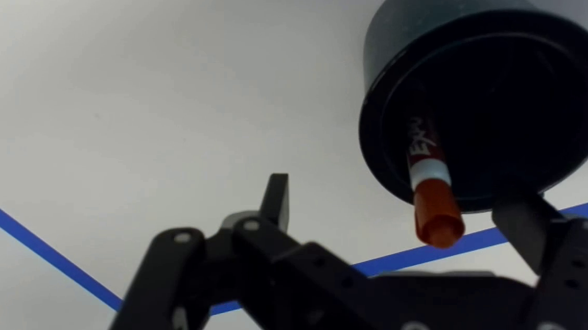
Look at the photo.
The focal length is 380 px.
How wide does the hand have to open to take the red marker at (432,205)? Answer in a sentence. Measured across, the red marker at (432,205) comes to 0.017 metres.
